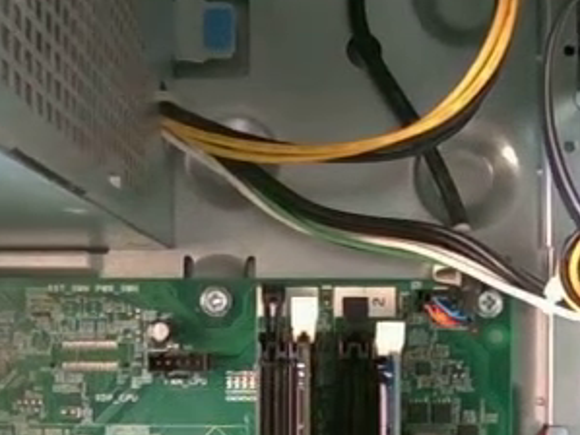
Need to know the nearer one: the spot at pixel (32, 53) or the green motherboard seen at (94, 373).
The spot at pixel (32, 53)

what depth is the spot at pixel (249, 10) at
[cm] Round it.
Approximately 23cm

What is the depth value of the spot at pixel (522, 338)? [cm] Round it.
Approximately 21cm

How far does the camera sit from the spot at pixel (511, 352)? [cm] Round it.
Approximately 20cm

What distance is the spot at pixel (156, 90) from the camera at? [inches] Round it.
Approximately 8in

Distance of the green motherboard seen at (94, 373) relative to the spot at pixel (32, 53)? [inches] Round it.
Approximately 5in

